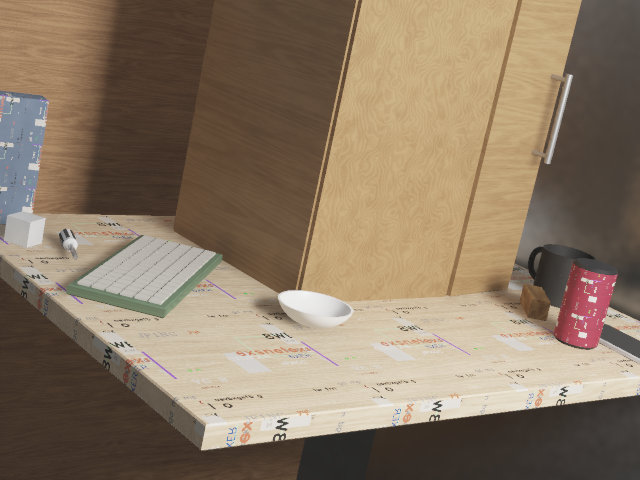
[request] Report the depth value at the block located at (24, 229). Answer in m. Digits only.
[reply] 1.65
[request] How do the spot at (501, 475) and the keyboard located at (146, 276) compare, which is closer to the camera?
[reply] keyboard located at (146, 276)
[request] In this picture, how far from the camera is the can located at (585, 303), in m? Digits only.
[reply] 1.71
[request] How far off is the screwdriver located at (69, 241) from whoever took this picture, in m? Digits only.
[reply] 1.66
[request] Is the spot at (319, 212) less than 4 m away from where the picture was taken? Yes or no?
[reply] Yes
